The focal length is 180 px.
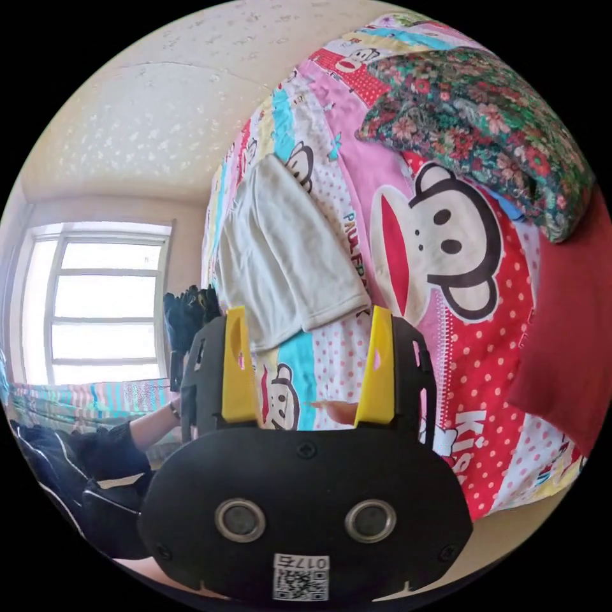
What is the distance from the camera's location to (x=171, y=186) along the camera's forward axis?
45.28 inches

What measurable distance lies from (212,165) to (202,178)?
0.604 feet

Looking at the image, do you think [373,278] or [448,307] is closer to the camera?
[448,307]

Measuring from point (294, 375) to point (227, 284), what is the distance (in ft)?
1.348

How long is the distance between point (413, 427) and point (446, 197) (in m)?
0.243

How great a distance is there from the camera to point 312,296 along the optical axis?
0.997 feet

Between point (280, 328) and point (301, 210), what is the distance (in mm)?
252

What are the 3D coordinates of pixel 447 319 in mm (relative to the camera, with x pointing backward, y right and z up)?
(-163, 158, -8)

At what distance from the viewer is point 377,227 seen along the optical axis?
23.3 cm

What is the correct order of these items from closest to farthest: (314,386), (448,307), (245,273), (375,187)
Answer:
(448,307)
(375,187)
(314,386)
(245,273)

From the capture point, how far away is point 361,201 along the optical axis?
0.251m

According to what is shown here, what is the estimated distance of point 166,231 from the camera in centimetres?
139.1

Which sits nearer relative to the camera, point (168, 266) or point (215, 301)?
point (215, 301)

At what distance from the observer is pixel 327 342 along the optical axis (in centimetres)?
29.6

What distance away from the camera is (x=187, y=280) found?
56.52 inches

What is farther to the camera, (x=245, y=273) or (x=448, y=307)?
(x=245, y=273)

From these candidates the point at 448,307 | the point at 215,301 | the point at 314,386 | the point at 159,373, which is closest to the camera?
the point at 448,307

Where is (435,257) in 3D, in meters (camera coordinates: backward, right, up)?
(-0.172, 0.152, 0.063)

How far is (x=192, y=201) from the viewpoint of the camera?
1435 millimetres

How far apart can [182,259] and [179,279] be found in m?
0.199

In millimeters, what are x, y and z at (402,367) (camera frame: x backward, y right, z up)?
(-73, 45, -26)

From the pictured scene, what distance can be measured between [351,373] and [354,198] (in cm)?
28.4

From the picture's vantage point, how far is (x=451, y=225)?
0.495 feet
